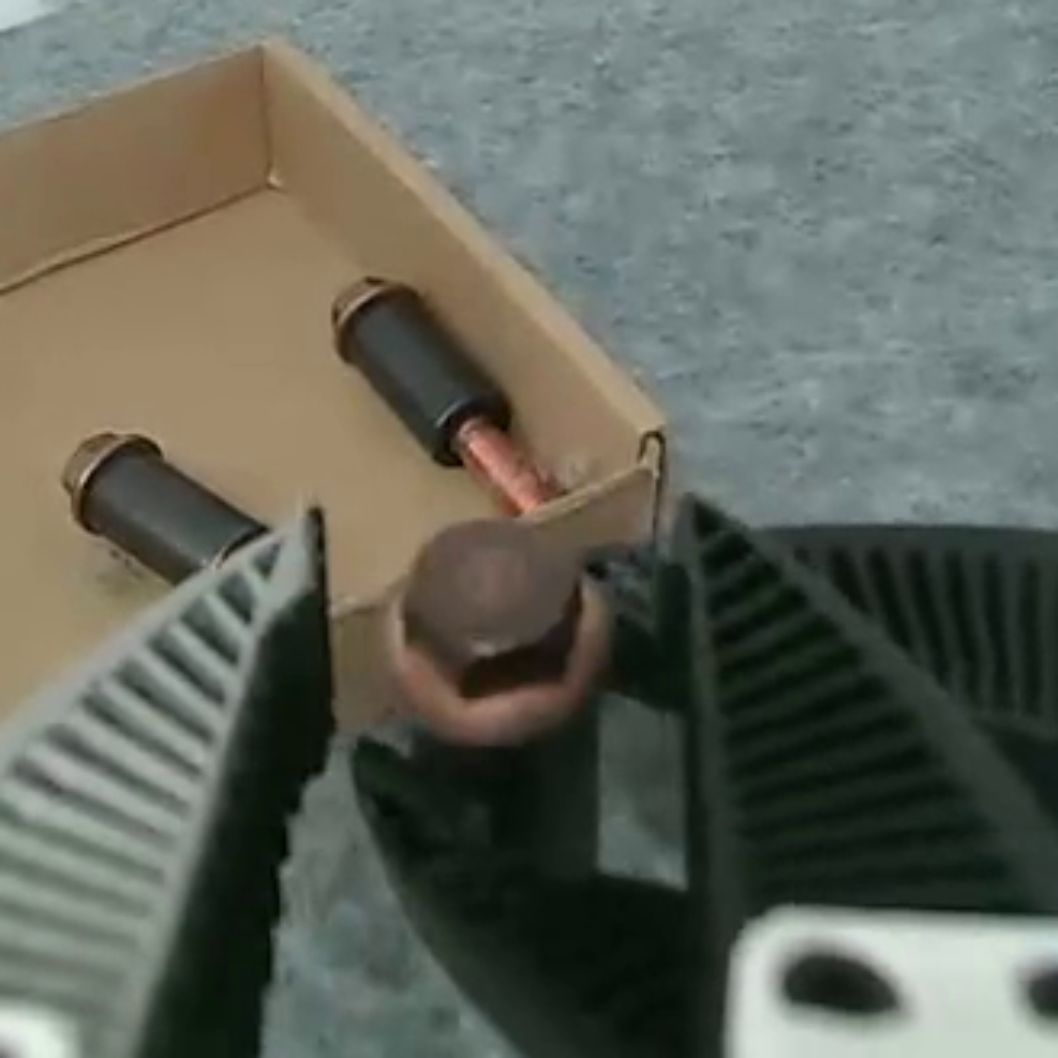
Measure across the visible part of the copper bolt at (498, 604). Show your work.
True size ≈ 1.8 cm
Edge pixels: (498, 522), (498, 744)
Size in pixels = 744 - 522 = 222 px
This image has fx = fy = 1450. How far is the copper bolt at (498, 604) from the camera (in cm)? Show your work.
Depth = focal length * true size / size in pixels = 1450 * 1.8 / 222 = 11.8 cm
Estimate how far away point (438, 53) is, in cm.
39.6
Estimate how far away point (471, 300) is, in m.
0.278
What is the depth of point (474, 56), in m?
0.395
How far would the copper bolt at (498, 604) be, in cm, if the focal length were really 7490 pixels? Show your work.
Depth = focal length * true size / size in pixels = 7490 * 1.8 / 222 = 60.7 cm
